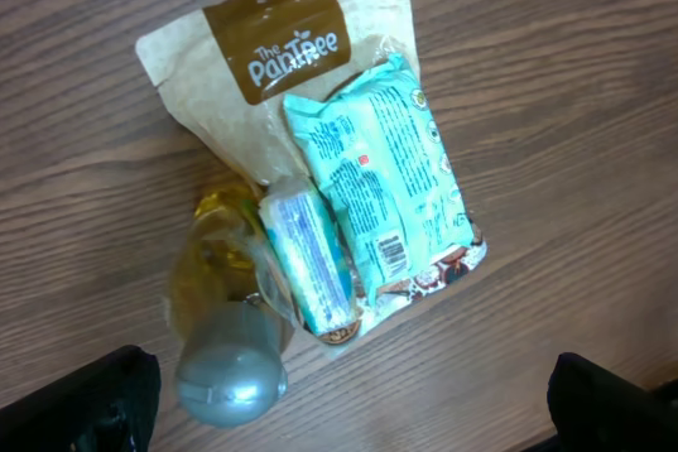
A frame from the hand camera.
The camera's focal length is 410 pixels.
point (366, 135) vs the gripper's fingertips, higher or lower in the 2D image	higher
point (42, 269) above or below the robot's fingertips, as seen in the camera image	above
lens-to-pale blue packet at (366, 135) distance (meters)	0.225
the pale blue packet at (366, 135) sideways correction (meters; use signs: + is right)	0.010
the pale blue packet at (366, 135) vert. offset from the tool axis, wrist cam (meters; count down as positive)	-0.017
